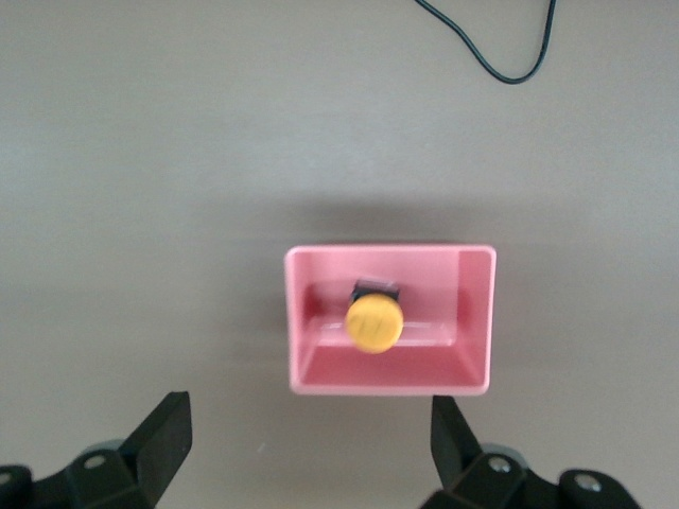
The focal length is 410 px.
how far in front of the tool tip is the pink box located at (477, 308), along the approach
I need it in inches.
Roughly 5.8 in ahead of the tips.
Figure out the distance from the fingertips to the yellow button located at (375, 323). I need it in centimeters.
12.1 cm in a straight line.
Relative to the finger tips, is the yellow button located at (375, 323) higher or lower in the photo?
The yellow button located at (375, 323) is higher in the photo.
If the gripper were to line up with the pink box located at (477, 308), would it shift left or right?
Right for the pink box located at (477, 308).
